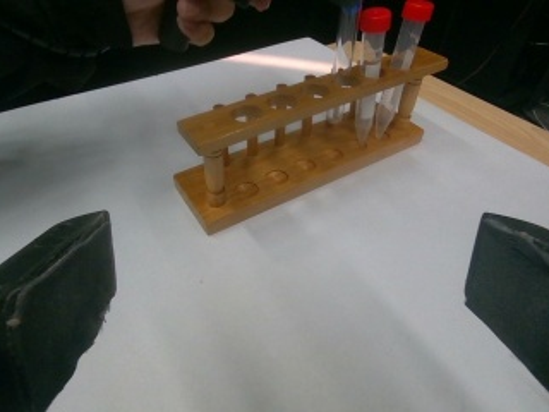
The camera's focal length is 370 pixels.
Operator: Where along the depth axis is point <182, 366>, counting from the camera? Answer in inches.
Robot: 8.6 in
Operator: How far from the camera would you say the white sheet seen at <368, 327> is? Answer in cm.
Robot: 24.1 cm
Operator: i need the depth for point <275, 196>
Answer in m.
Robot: 0.308 m
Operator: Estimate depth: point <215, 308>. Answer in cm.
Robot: 24.6 cm
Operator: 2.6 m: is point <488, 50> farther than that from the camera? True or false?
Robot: false
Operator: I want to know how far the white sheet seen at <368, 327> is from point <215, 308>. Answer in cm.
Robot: 9.9 cm
